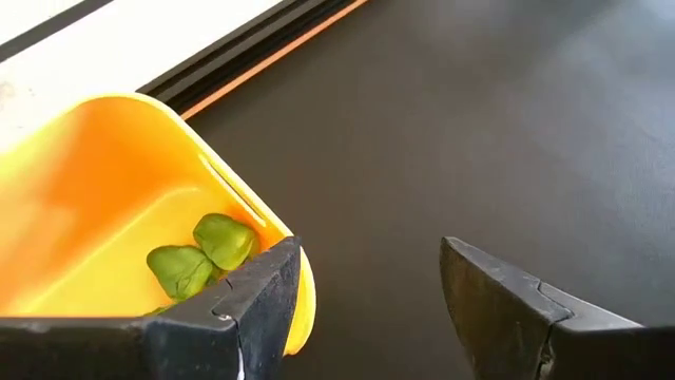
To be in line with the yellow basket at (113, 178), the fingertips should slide 13.9 centimeters to the left.
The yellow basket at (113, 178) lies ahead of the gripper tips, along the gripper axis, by 8.5 centimeters.
